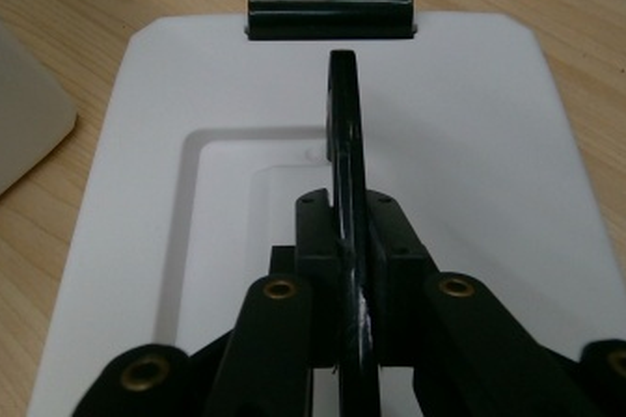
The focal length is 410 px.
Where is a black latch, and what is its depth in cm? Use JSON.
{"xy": [330, 6], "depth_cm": 18.4}
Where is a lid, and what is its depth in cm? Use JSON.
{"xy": [490, 157], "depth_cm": 17.4}
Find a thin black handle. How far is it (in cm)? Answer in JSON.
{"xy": [343, 118], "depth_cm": 9.6}
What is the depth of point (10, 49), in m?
0.16
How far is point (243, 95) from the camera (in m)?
0.19
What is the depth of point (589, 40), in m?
0.20
